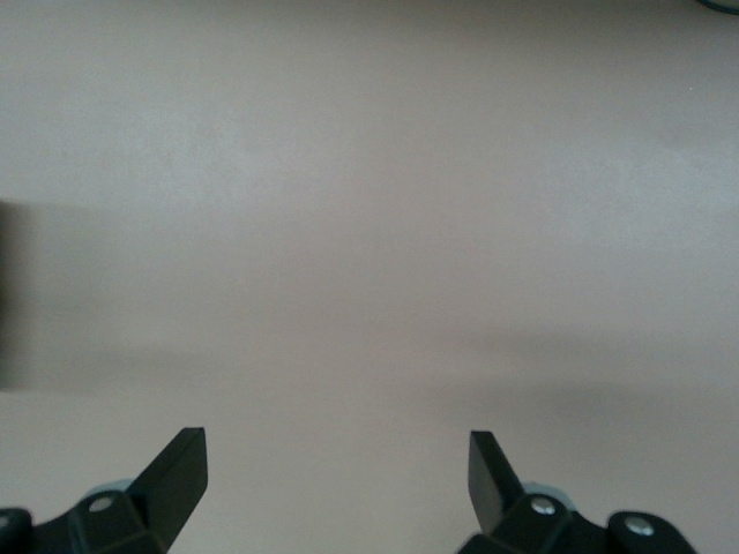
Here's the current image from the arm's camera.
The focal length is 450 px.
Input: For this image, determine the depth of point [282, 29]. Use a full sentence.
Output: Looking through the camera, point [282, 29] is about 54.3 centimeters away.
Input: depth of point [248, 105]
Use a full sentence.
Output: Along the camera's viewing axis, point [248, 105] is 55.3 centimeters out.
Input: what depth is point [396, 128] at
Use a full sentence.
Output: In this image, the depth of point [396, 128] is roughly 55.3 centimeters.
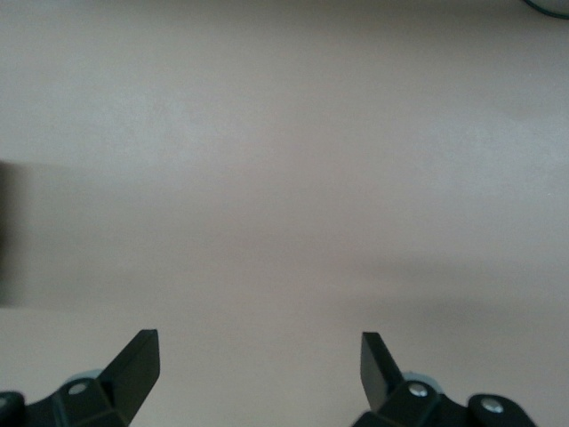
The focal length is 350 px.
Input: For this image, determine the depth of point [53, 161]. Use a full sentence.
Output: Looking through the camera, point [53, 161] is about 57.4 centimeters away.
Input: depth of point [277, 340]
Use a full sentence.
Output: Along the camera's viewing axis, point [277, 340] is 59.7 centimeters out.
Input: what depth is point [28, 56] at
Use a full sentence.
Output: In this image, the depth of point [28, 56] is roughly 55.9 centimeters.
